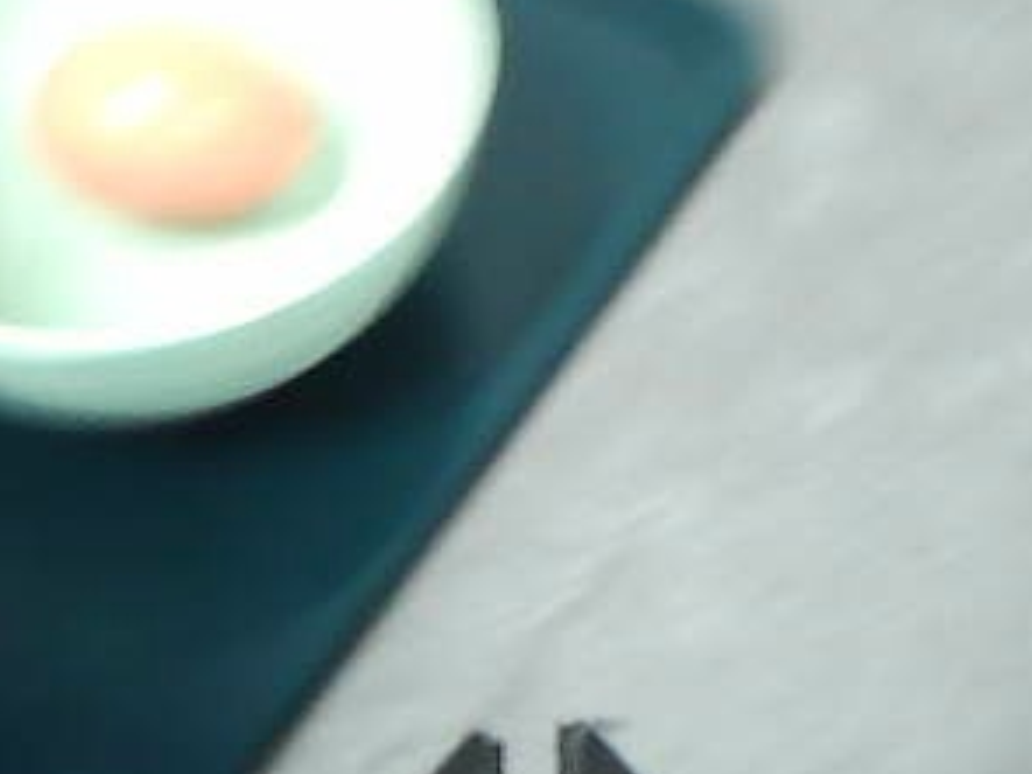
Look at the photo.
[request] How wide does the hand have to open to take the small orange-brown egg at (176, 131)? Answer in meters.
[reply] Approx. 0.040 m
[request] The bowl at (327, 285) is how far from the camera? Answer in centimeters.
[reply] Approx. 27.5 cm
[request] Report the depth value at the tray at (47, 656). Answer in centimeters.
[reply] Approx. 29.5 cm
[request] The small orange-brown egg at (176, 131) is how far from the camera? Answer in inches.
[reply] Approx. 12.5 in
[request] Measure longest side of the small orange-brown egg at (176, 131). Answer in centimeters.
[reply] Approx. 6.0 cm
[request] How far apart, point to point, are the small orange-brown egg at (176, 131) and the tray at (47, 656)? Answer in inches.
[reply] Approx. 4.2 in
